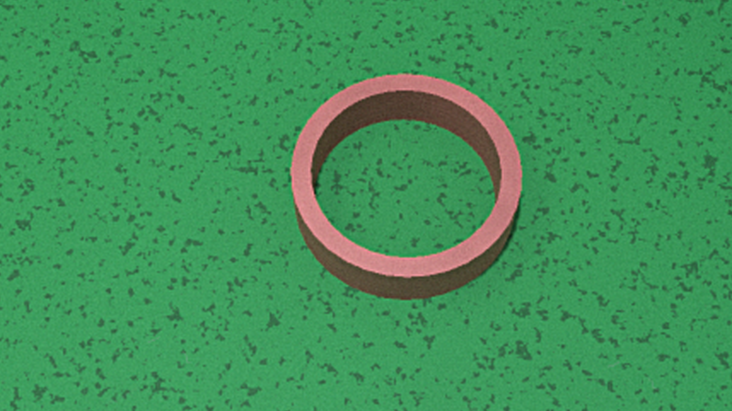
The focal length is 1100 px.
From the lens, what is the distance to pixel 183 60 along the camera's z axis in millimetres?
493

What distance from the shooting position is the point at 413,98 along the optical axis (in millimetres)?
463

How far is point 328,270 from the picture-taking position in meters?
0.446

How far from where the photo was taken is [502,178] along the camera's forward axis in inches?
17.31

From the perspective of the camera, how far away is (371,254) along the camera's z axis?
42.5cm

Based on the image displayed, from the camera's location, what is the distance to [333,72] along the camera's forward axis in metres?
0.490

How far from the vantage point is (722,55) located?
1.621 feet

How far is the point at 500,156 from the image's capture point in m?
0.444

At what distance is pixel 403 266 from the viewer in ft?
1.386

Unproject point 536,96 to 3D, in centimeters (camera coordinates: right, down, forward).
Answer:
(7.4, -4.8, 48.5)
